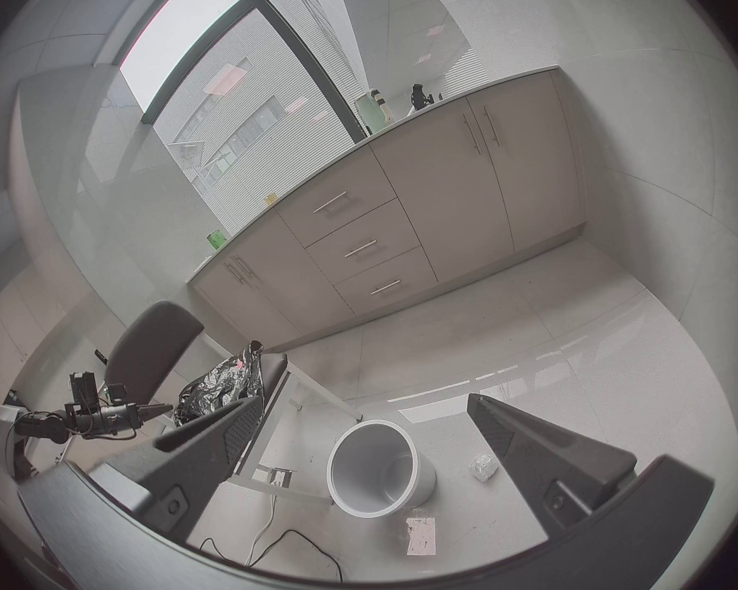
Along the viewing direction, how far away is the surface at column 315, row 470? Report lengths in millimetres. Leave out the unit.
688

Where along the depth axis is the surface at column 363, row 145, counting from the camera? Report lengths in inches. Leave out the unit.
25.5

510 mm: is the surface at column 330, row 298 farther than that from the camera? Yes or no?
yes

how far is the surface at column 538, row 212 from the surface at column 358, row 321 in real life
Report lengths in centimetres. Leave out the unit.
104.5

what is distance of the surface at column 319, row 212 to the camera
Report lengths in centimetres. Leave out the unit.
80.7

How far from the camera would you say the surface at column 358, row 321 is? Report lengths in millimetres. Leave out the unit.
1239

